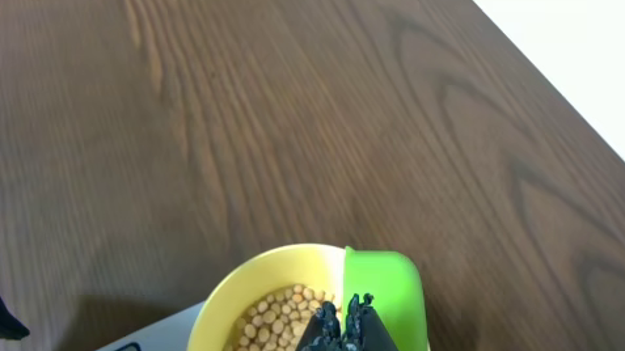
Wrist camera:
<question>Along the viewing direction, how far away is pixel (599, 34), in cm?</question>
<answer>Close to 36.2 centimetres.</answer>
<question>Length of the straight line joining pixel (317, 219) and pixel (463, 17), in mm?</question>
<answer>I'd say 288 millimetres.</answer>
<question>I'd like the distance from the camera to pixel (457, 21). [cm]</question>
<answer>Its depth is about 45.4 centimetres.</answer>
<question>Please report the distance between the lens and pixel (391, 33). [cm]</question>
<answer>The camera is 43.8 centimetres from pixel (391, 33).</answer>
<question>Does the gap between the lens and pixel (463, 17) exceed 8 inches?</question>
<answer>Yes.</answer>
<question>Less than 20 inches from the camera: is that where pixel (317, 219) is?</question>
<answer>Yes.</answer>
